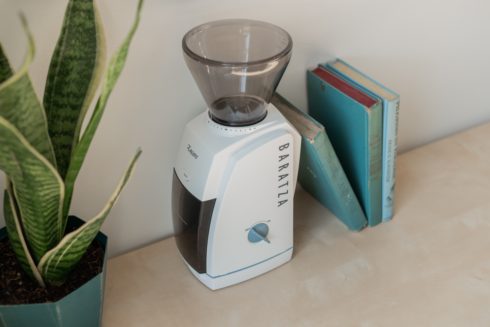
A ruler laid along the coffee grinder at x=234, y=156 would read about 33.9cm.
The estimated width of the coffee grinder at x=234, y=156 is 15.3cm.
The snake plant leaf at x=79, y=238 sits 59.9cm from the camera.
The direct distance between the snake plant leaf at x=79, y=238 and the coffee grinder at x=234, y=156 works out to 20.6cm.
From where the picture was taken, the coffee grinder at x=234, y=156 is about 68.2cm away.
